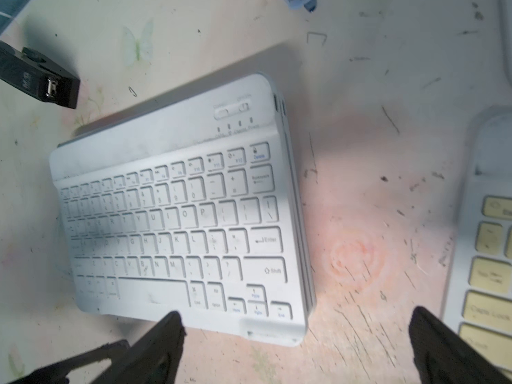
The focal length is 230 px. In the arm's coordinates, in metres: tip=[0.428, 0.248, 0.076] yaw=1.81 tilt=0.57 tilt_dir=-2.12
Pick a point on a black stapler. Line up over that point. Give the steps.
Black stapler: at (27, 75)
Where the gripper would land: (330, 264)
Gap right in the picture ≈ -0.275 m
Gap up in the picture ≈ 0.137 m
Picture right, in the arm's axes = (cos(yaw), sin(yaw)) = (cos(1.81), sin(1.81)) = (-0.237, 0.972)
Picture up, in the arm's axes = (-sin(yaw), cos(yaw)) = (-0.972, -0.237)
Move = gap right × picture right + gap up × picture up = -0.275 × (-0.237, 0.972) + 0.137 × (-0.972, -0.237) = (-0.068, -0.300) m
Target = tip + move = (0.428, 0.248) + (-0.068, -0.300) = (0.360, -0.052) m
Distance to move = √((-0.068)² + (-0.300)²) = 0.308 m
Lined up before moving (within 0.02 m)? 0.308 ≥ 0.02, so no
